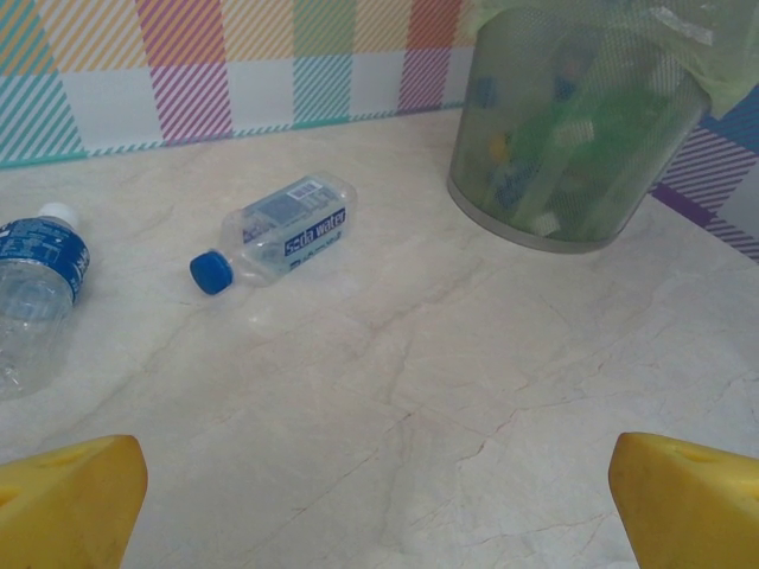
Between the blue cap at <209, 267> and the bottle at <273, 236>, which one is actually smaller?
The blue cap
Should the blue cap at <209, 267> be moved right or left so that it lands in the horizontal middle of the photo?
Right
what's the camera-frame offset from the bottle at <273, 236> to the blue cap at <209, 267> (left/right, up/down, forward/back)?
Left 4.6 cm, then down 2.5 cm, then back 1.6 cm
